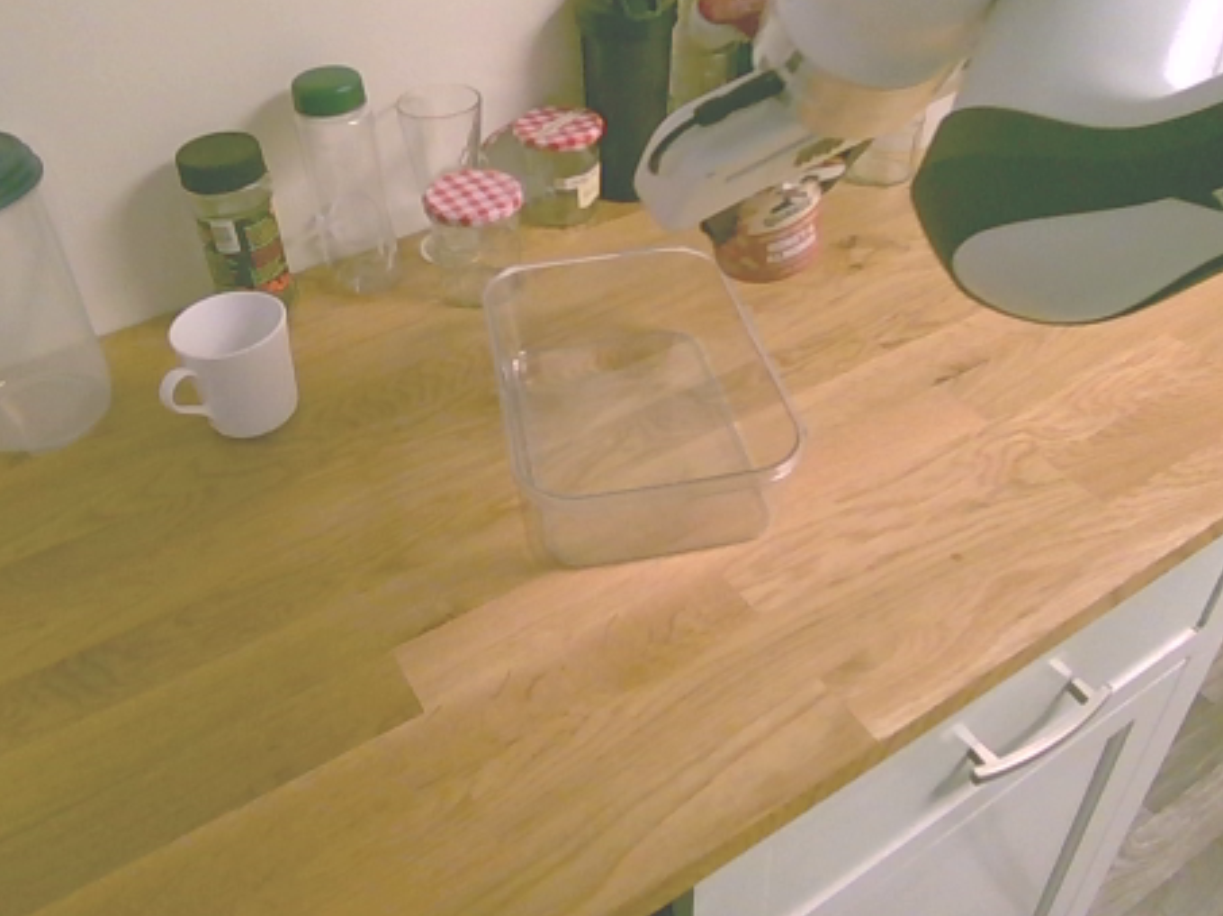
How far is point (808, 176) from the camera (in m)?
0.666
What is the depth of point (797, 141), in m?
0.538
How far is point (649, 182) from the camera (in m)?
0.534
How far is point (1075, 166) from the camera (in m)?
0.343
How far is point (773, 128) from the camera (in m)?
0.504
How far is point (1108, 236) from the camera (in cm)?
35.0
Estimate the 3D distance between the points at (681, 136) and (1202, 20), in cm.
21.0
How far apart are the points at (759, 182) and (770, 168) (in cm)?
1.2
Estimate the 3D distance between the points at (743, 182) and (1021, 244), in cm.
19.6
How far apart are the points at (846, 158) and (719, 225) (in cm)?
8.5
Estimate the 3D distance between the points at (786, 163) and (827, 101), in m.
0.084
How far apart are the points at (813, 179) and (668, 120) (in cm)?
18.7
